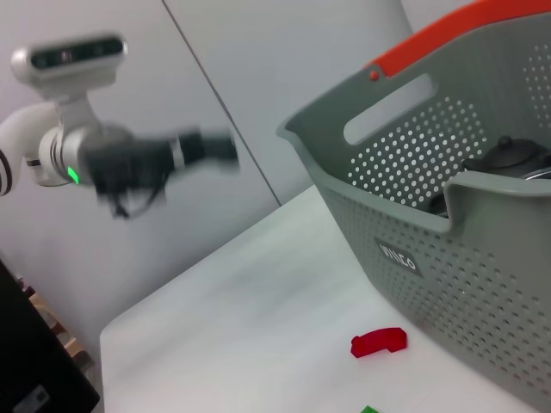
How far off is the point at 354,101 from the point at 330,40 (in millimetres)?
369

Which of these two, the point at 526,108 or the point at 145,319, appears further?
the point at 145,319

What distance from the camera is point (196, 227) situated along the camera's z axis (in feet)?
2.857

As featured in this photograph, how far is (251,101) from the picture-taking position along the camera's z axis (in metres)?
0.851

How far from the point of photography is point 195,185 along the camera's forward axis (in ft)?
2.797

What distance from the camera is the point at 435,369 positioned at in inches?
16.50

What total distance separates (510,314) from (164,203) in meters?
0.639

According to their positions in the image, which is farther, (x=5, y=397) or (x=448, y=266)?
(x=5, y=397)

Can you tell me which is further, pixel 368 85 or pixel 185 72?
pixel 185 72

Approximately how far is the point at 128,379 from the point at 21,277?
0.273 m

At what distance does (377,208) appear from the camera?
337mm

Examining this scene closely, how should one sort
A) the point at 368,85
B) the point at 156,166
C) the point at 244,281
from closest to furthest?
the point at 156,166 → the point at 368,85 → the point at 244,281

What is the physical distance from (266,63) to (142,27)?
0.197 metres

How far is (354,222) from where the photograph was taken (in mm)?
441

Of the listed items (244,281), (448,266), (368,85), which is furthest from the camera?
(244,281)

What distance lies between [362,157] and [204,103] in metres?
0.359

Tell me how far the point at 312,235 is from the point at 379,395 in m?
0.328

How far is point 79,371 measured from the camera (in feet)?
2.748

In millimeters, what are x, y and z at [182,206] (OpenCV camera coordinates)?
(-160, -3, 854)

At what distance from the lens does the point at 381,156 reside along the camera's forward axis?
56.1 cm

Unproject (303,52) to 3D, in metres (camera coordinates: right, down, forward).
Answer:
(0.037, -0.257, 0.859)

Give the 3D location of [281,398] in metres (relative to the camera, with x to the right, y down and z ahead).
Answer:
(0.000, 0.173, 0.478)

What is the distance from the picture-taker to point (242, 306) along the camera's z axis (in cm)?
65.5
